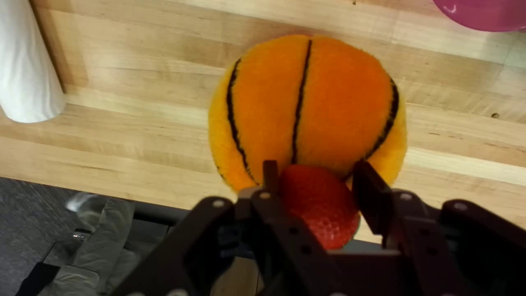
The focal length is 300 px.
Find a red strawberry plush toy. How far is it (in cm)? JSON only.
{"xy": [314, 201], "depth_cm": 14.2}
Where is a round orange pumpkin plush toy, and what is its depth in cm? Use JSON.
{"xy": [300, 103], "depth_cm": 16.6}
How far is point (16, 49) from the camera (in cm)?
25.9
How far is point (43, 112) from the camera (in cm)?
30.3
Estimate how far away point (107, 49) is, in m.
0.28
